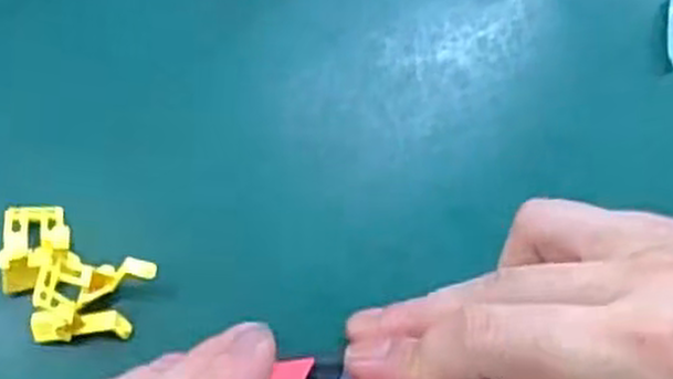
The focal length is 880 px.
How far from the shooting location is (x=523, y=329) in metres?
0.235

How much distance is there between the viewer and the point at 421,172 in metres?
0.375

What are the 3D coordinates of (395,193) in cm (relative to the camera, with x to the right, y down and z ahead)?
(2.5, 0.2, 37.7)

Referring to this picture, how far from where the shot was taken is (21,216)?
0.296 meters

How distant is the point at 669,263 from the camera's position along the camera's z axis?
242mm

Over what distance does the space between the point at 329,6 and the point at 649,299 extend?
190 millimetres

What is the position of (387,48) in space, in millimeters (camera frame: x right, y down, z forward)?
(22, -61, 376)

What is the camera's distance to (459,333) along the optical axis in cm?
24.3

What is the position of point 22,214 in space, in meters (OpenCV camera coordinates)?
(-0.106, 0.009, 0.297)

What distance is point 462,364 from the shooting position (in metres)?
0.241

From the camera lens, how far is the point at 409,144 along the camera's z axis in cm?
37.7

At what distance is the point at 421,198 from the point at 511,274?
11.6cm

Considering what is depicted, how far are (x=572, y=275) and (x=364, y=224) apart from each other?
0.435 ft

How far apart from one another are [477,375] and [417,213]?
0.144 m

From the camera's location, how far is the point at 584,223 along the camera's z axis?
0.885 ft

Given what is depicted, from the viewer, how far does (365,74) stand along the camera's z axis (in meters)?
0.372
